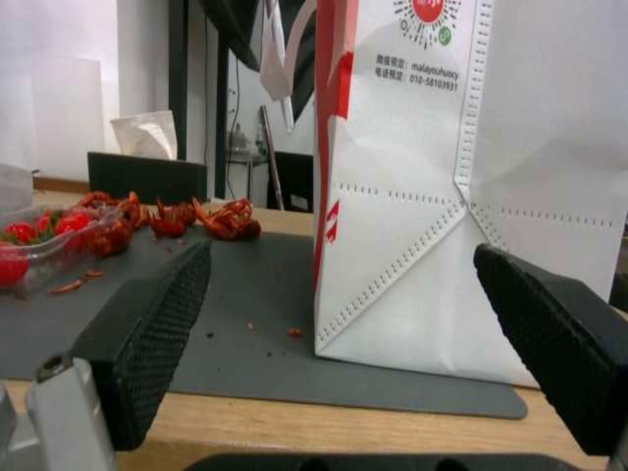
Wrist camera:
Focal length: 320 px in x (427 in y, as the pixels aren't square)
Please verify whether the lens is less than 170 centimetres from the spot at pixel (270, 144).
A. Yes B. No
B. No
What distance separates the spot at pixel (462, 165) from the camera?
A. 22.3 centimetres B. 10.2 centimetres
A. 22.3 centimetres
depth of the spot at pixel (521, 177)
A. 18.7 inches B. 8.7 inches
B. 8.7 inches
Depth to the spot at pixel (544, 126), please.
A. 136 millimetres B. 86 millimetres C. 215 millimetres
C. 215 millimetres
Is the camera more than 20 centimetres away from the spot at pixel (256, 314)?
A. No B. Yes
B. Yes
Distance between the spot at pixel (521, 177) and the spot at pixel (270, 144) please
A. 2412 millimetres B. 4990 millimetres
A. 2412 millimetres
